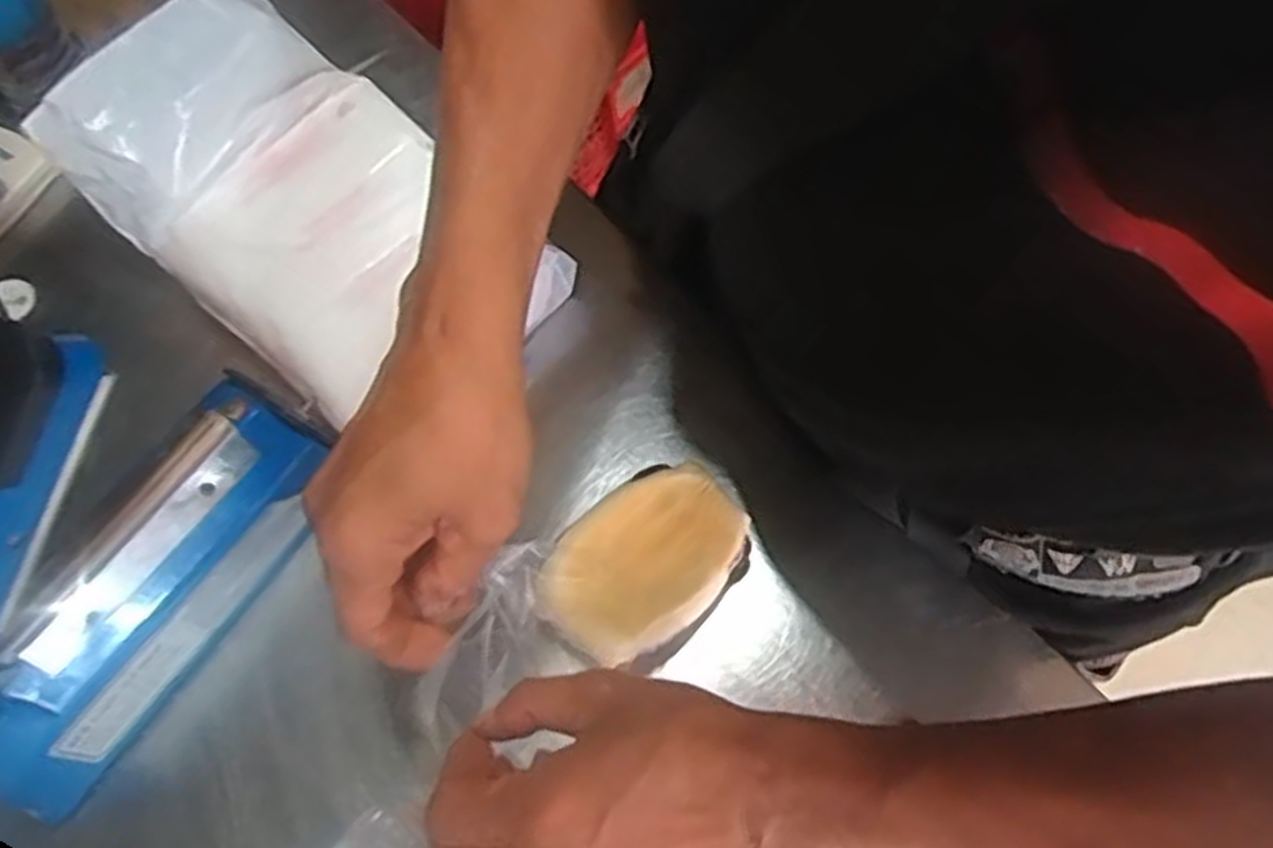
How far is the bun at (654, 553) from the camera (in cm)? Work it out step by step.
Opposite edges: (728, 486), (569, 645)
Real span ≈ 11.3 cm
Span in pixels = √((728 − 569)² + (645 − 486)²) = 225 px
Focal length ≈ 940 px
Depth = focal length × real span ÷ span in pixels = 940 × 11.3 ÷ 225 = 47.2 cm
